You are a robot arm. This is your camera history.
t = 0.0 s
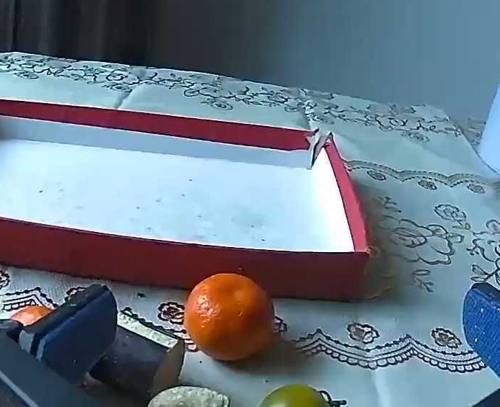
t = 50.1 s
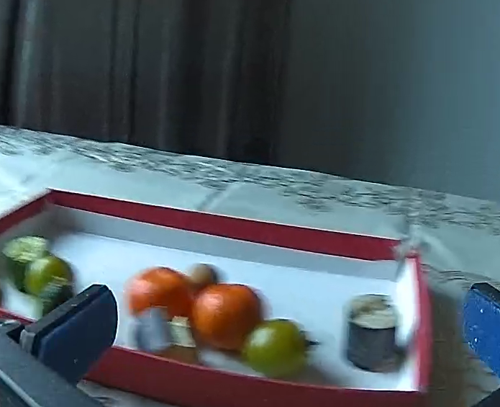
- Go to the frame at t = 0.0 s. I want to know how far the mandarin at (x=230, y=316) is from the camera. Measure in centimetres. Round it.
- 25 cm
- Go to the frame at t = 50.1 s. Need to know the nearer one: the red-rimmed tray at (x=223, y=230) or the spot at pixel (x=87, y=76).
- The red-rimmed tray at (x=223, y=230)
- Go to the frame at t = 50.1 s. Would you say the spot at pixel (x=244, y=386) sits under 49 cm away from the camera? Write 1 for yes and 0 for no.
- 1
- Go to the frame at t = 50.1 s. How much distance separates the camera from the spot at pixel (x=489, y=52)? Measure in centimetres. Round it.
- 105 cm
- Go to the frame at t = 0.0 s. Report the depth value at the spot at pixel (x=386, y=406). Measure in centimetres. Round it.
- 24 cm
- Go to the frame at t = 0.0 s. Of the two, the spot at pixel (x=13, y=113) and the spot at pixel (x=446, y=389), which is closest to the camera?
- The spot at pixel (x=446, y=389)
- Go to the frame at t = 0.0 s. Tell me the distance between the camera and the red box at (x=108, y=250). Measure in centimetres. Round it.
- 29 cm
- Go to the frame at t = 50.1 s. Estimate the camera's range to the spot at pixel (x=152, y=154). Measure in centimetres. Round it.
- 72 cm
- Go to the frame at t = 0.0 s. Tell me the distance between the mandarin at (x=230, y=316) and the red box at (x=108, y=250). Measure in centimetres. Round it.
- 8 cm
